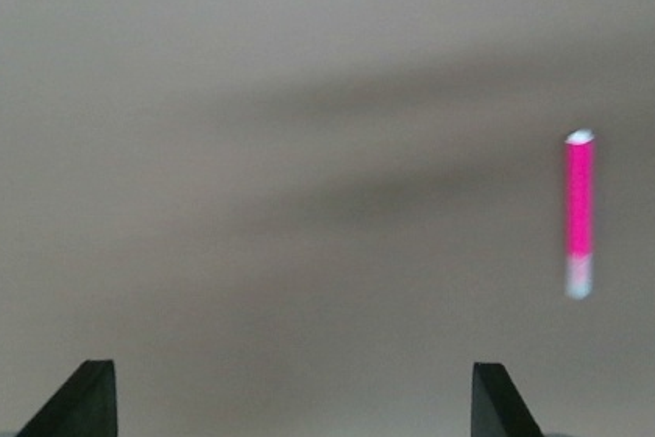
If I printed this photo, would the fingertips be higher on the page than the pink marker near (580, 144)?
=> No.
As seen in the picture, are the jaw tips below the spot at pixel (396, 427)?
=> No.
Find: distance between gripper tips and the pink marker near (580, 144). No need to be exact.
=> The Euclidean distance from the gripper fingertips to the pink marker is 13 inches.
